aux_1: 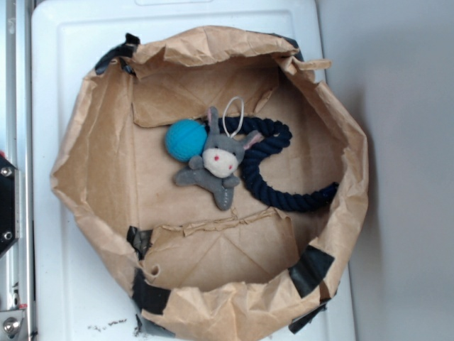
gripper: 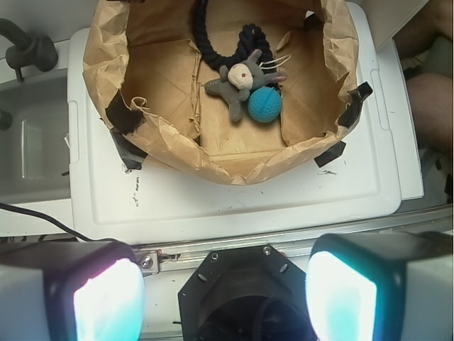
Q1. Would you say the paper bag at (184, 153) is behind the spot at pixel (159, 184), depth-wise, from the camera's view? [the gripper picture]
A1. Nope.

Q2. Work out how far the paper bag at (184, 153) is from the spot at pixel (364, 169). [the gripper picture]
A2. The actual distance between the paper bag at (184, 153) and the spot at pixel (364, 169) is close to 24.1cm.

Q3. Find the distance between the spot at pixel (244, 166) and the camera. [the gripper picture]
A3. The spot at pixel (244, 166) has a depth from the camera of 27.5cm.

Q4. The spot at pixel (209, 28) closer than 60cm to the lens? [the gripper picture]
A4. Yep.

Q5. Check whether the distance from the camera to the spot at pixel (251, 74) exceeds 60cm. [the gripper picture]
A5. Nope.

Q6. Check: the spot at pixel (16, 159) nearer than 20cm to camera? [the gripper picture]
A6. Nope.

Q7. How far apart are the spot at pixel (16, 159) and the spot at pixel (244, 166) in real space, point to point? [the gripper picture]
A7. The estimated distance from the spot at pixel (244, 166) to the spot at pixel (16, 159) is 35.0cm.

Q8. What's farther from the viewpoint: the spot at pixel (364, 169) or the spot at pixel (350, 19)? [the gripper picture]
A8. As for the spot at pixel (364, 169) and the spot at pixel (350, 19), the farther away is the spot at pixel (364, 169).

